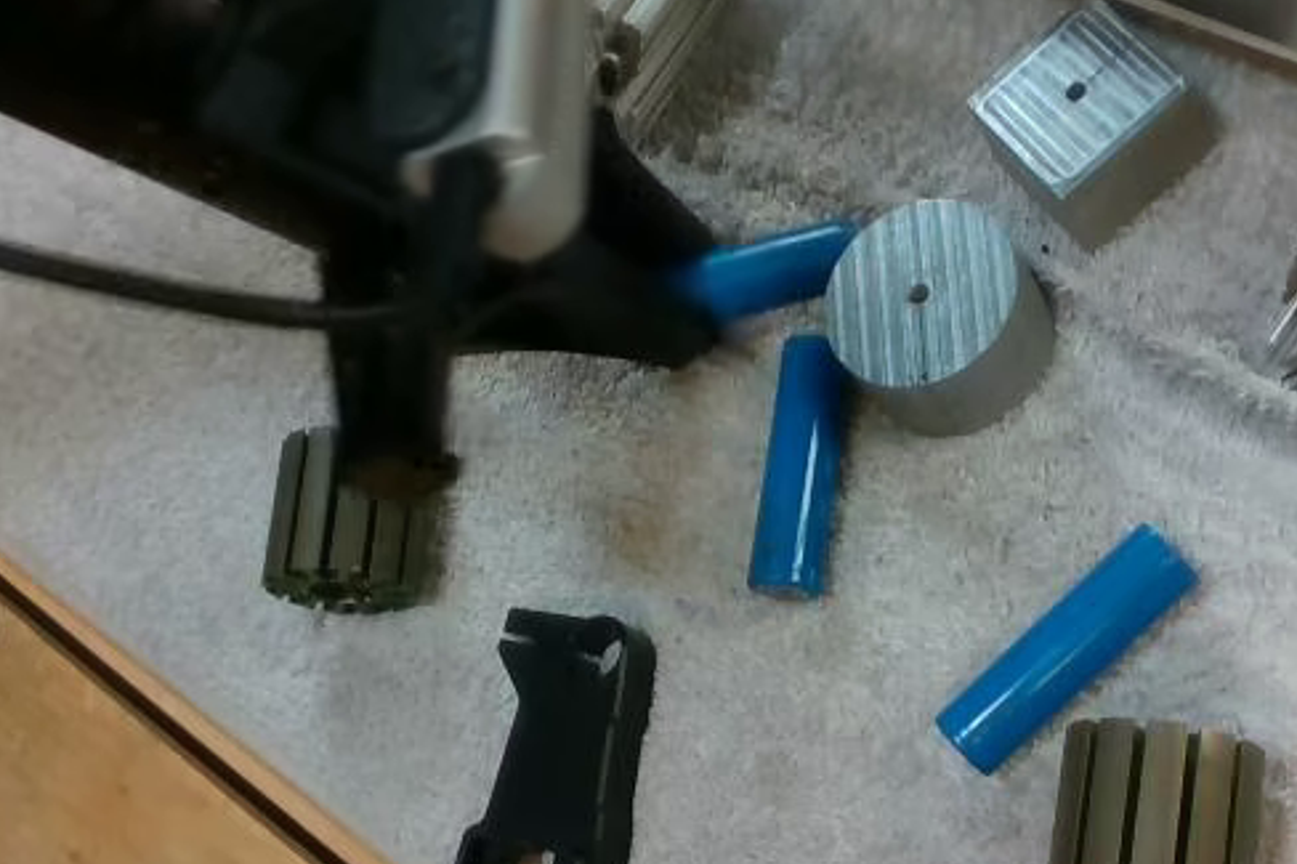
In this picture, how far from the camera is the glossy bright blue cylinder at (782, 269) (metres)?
0.411 metres

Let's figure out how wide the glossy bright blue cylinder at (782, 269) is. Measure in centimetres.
1.7 centimetres

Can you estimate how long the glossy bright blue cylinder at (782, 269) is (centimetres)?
4.1 centimetres

